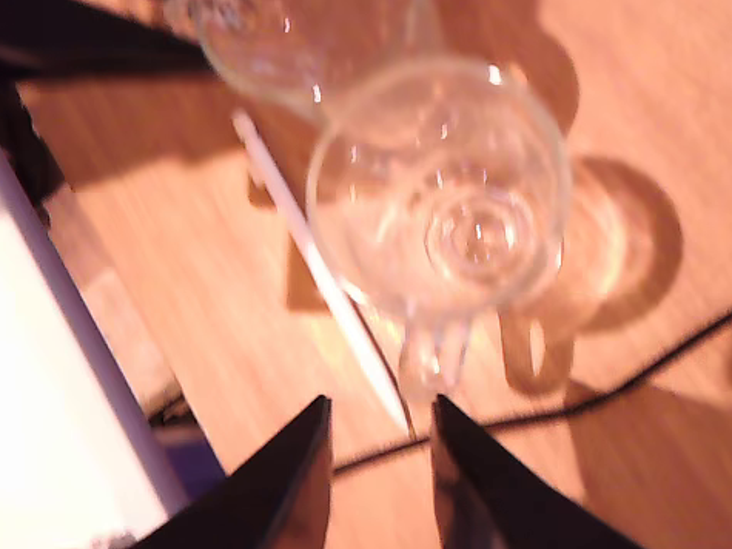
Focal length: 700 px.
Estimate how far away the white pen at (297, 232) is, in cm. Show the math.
True size ≈ 15.2 cm
Edges: (232, 114), (409, 432)
Apparent size = sqrt((409 - 232)^2 + (432 - 114)^2) = 364 px
Distance from the camera = focal length * true size / apparent size = 700 * 15.2 / 364 = 29.2 cm
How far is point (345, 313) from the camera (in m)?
0.282
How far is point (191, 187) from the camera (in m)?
0.308
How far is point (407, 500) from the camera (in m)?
0.270
